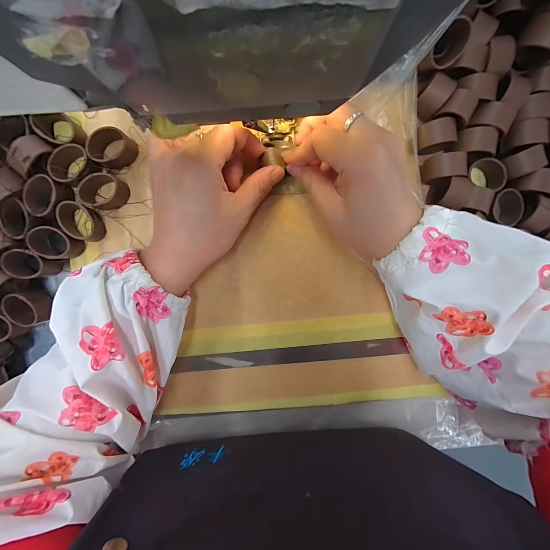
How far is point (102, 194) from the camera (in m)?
0.185
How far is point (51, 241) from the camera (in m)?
0.186
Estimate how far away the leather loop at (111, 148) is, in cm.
19.5
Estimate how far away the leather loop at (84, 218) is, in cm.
19.5
